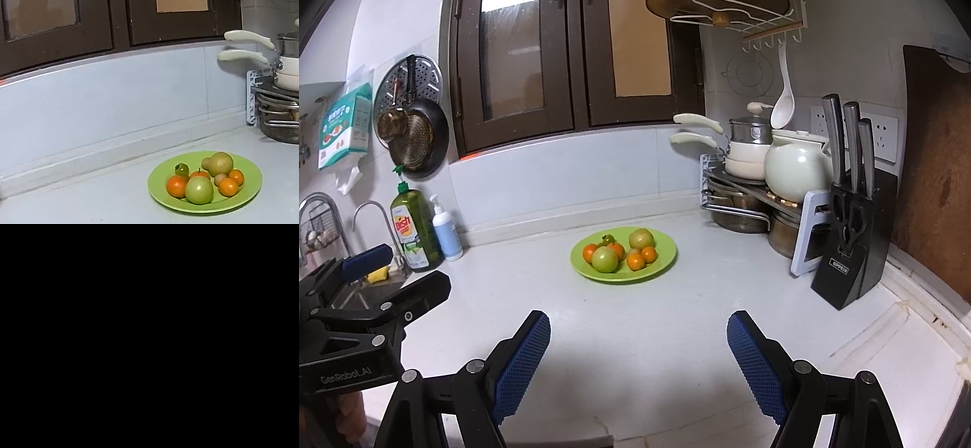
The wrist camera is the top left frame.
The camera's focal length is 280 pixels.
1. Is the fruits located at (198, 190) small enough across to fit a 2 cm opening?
No
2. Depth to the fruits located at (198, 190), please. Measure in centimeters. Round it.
45 cm
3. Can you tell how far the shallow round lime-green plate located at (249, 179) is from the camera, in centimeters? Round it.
52 cm
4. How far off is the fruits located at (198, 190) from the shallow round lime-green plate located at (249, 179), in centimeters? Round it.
12 cm
